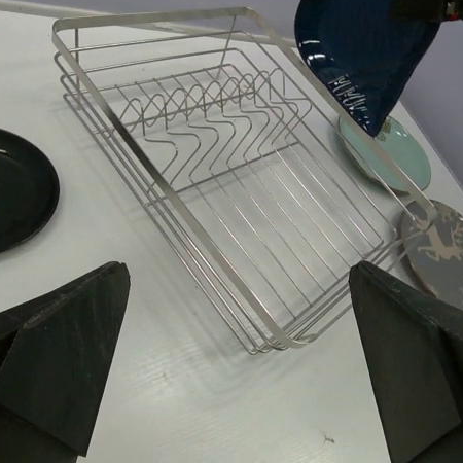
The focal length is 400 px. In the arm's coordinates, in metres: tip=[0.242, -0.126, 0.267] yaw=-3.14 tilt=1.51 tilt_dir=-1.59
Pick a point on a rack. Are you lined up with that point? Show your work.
Rack: at (237, 283)
Going straight down, the gripper lands at: (124, 402)
Offset right in the image ≈ 0.068 m
Offset up in the image ≈ 0.089 m
Image right, in the arm's axes = (cos(yaw), sin(yaw)) = (cos(-3.14), sin(-3.14)) = (-1.000, -0.002)
Image up, in the arm's axes = (-sin(yaw), cos(yaw)) = (0.002, -1.000)
Move = offset right · image right + offset up · image up = 0.068 · (-1.000, -0.002) + 0.089 · (0.002, -1.000) = (-0.068, -0.089) m
Target = tip + move = (0.242, -0.126) + (-0.068, -0.089) = (0.174, -0.215) m
Length of the move = √((-0.068)² + (-0.089)²) = 0.112 m
Lined up (within 0.02 m)? 0.112 ≥ 0.02, so no
